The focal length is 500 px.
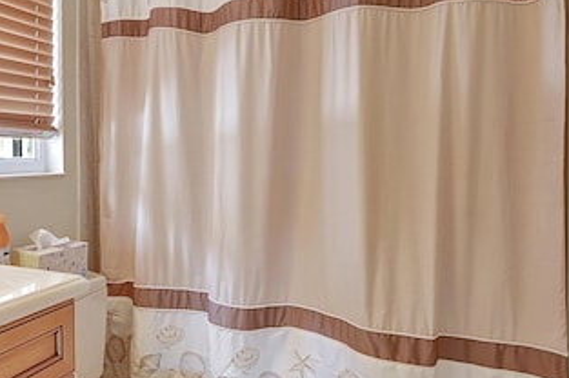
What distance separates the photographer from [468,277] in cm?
161

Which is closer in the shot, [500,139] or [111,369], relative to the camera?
[500,139]

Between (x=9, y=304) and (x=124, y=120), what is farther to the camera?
(x=124, y=120)

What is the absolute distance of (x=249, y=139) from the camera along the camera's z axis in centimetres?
164

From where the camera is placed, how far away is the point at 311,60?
5.39 ft

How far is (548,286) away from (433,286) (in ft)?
0.92

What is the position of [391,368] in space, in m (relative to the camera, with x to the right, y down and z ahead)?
(0.28, 0.50, 1.60)

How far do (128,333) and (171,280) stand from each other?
0.94ft

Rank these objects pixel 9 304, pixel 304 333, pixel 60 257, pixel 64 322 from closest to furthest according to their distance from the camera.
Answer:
pixel 9 304 < pixel 64 322 < pixel 60 257 < pixel 304 333

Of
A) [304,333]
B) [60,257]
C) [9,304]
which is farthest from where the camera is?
[304,333]

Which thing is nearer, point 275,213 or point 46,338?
point 46,338

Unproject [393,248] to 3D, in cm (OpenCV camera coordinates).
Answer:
(30, 16, 161)

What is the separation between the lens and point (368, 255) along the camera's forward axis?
5.25 feet

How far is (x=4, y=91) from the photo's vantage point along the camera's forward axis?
55.7 inches

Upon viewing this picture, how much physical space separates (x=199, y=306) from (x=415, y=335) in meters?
0.69

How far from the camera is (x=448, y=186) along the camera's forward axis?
5.19 ft

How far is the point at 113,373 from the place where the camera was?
74.8 inches

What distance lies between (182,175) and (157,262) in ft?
1.09

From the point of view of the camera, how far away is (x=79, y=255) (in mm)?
1529

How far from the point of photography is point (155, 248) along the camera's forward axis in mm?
1771

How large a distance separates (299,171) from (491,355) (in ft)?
2.38

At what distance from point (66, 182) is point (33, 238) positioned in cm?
31

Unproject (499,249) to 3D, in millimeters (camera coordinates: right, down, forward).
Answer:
(563, 155, 1575)
